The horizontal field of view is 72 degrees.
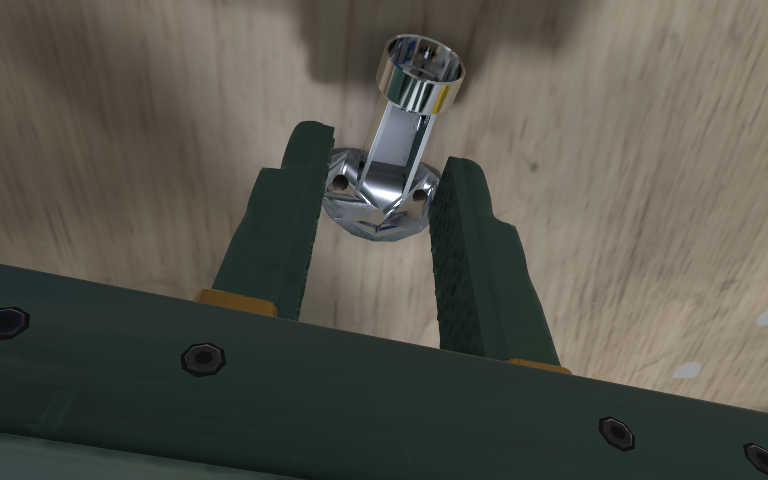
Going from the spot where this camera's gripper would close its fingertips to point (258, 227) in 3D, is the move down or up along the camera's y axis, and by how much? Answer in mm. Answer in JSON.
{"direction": "down", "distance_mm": 17}

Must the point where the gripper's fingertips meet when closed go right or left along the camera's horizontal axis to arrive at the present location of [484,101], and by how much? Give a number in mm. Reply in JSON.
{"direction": "right", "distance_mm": 35}

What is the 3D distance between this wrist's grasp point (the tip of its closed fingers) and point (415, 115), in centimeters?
3.9

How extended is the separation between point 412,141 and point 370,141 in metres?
0.017

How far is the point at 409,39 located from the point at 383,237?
0.068m

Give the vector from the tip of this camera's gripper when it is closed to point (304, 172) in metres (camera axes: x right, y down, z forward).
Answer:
(-0.018, 0.005, -0.033)

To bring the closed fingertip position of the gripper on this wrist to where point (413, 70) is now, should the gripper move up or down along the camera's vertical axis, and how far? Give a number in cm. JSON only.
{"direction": "up", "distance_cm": 3.6}

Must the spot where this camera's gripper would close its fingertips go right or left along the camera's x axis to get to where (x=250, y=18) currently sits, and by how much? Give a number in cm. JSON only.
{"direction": "left", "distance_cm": 4.1}

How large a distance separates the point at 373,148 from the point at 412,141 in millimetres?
18

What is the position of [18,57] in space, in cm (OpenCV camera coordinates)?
(-11.2, -5.6, 16.2)

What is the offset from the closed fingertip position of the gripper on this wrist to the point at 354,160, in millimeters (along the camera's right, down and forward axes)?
(-11, -9, 39)

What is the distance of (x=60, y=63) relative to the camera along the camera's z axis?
16.4 centimetres

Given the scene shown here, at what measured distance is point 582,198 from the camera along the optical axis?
0.214 meters

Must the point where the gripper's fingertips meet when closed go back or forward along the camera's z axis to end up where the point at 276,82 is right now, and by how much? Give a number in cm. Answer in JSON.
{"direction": "forward", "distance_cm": 2.3}

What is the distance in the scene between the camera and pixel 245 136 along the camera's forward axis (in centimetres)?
18.4

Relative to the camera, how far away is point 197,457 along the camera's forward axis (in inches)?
2.02

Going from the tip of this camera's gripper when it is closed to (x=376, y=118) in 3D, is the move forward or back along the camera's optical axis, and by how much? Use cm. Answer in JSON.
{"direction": "forward", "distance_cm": 2.5}

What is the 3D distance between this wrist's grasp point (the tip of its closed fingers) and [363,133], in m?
0.042

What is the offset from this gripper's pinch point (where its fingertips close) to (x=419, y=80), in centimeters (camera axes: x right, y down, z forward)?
(1.0, -2.6, 0.0)

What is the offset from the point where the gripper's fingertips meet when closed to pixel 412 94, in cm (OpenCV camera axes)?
(0.8, -2.3, 0.4)
